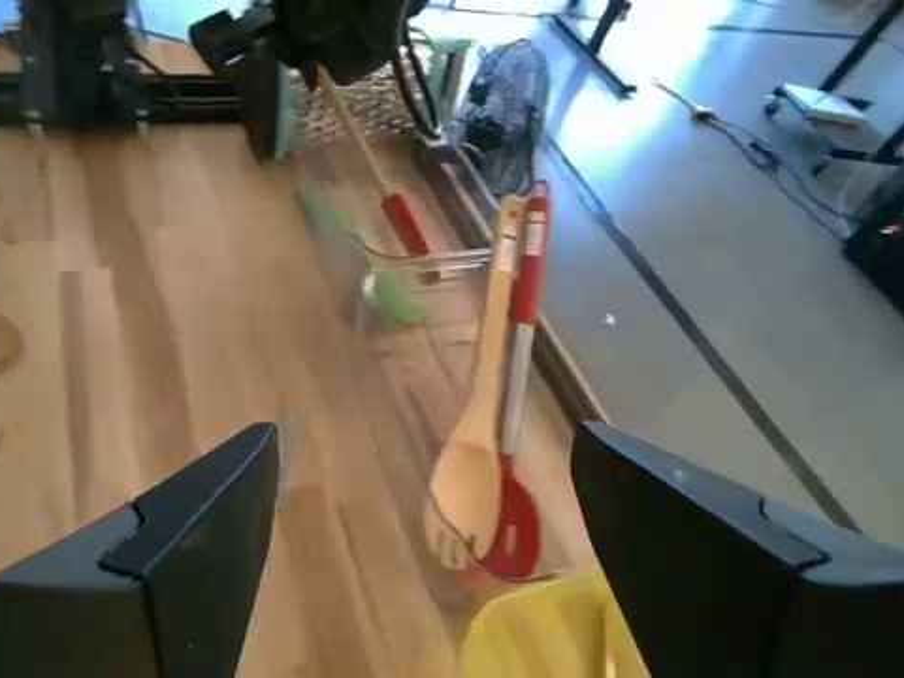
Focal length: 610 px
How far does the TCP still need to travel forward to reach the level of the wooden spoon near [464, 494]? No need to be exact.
The wooden spoon near [464, 494]: 282mm.
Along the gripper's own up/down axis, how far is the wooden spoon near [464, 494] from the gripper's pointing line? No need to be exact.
Target offset 207mm down.
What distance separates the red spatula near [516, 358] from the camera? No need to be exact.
That's 486mm.
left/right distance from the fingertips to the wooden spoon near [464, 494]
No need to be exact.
54mm to the right or so.
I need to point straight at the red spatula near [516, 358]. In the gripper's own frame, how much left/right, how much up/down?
You'd move 102mm to the right and 130mm down.
